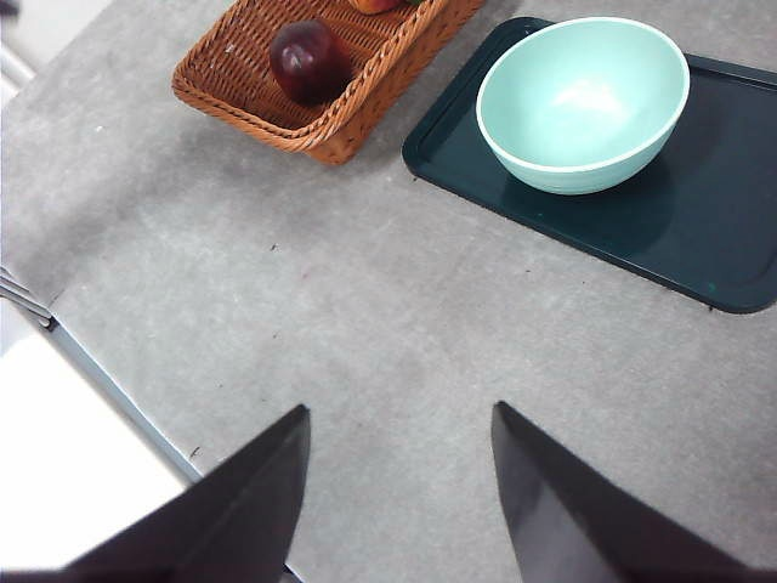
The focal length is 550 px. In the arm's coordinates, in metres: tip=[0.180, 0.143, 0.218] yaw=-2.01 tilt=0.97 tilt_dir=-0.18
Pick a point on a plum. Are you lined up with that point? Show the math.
Plum: at (311, 61)
Going straight down, the gripper lands at: (531, 540)
Gap right in the image: about -0.122 m
Gap up in the image: about 0.349 m
Image right, in the arm's axes = (cos(yaw), sin(yaw)) = (cos(-2.01), sin(-2.01)) = (-0.425, -0.905)
Image up, in the arm's axes = (-sin(yaw), cos(yaw)) = (0.905, -0.425)
Move = gap right * image right + gap up * image up = -0.122 * (-0.425, -0.905) + 0.349 * (0.905, -0.425) = (0.368, -0.038) m
New position = tip + move = (0.180, 0.143) + (0.368, -0.038) = (0.548, 0.105) m
Distance to move = sqrt(0.368^2 + (-0.038)^2) = 0.370 m
Lined up (within 0.02 m)? 0.370 >= 0.02, so no
